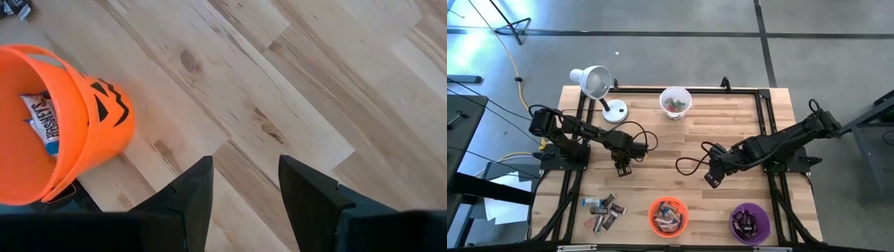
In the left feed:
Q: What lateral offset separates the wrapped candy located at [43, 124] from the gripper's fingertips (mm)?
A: Left: 224 mm.
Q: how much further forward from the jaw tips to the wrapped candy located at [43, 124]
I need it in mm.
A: 147 mm.
